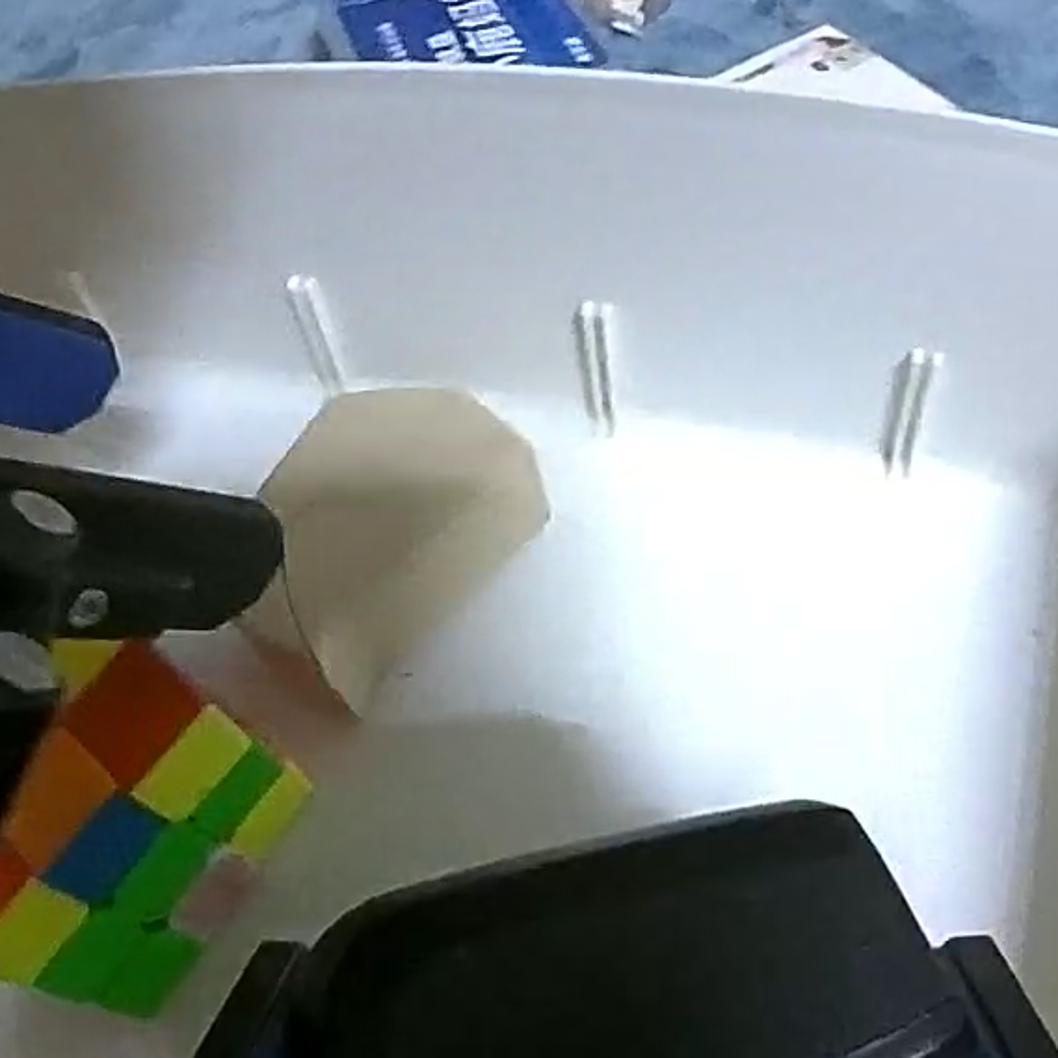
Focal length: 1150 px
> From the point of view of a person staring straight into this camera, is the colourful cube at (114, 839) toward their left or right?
right
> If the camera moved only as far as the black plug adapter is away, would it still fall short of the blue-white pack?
yes
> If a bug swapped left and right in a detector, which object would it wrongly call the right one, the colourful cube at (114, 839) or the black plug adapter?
the colourful cube
